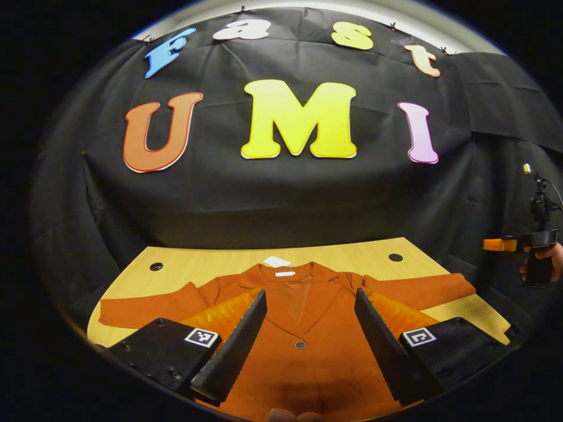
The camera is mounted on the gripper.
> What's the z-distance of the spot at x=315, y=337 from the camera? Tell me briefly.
The camera sees the spot at x=315, y=337 at a depth of 11.3 inches.
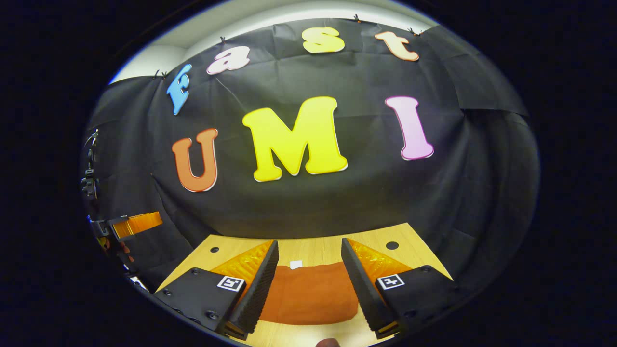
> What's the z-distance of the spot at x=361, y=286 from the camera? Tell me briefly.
The camera sees the spot at x=361, y=286 at a depth of 2.8 inches.
